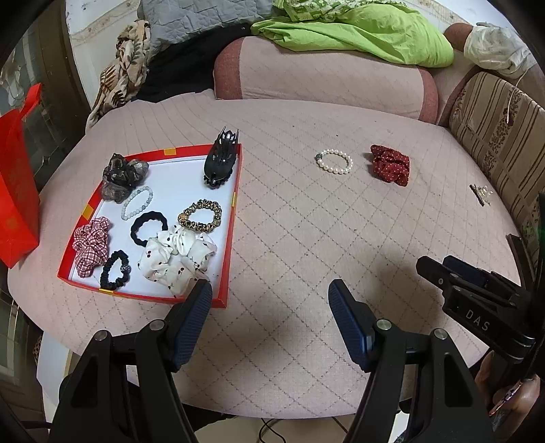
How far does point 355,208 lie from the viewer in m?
0.285

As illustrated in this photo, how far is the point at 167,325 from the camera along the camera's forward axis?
0.231 feet

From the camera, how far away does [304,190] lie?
0.304m

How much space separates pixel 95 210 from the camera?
0.267 metres

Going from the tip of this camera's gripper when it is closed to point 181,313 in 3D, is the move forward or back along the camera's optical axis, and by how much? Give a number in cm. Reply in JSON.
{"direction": "back", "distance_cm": 5.1}

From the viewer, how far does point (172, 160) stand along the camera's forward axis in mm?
337

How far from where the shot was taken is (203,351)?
17.5 centimetres

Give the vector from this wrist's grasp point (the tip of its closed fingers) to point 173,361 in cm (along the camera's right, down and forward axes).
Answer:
(-3.4, 1.2, -7.3)

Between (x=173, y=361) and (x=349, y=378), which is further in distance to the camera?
(x=349, y=378)

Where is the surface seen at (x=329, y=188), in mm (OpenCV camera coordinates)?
(88, -60, 308)

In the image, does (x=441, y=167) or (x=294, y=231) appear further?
(x=441, y=167)

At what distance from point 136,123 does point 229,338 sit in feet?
2.050

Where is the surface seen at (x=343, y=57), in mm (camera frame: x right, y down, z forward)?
(220, -519, 452)

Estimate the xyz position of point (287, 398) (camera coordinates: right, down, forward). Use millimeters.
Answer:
(16, 161, 151)

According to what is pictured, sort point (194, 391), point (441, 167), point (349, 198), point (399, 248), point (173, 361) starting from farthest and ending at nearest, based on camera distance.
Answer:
1. point (441, 167)
2. point (349, 198)
3. point (399, 248)
4. point (194, 391)
5. point (173, 361)

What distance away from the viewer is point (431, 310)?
0.188 m

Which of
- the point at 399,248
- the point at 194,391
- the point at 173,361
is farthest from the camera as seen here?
the point at 399,248

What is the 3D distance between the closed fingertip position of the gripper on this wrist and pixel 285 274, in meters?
0.096

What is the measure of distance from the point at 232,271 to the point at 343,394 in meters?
0.180

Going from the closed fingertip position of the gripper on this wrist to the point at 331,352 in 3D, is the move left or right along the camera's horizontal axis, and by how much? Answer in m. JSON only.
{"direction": "right", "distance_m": 0.060}

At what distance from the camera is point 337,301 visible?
0.093 meters

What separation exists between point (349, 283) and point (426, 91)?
74.3 centimetres

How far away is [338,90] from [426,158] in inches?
13.33

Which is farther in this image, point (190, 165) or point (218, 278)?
point (190, 165)

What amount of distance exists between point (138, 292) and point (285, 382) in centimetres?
18.5

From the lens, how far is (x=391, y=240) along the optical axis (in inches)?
9.90

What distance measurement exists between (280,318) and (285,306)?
0.014 metres
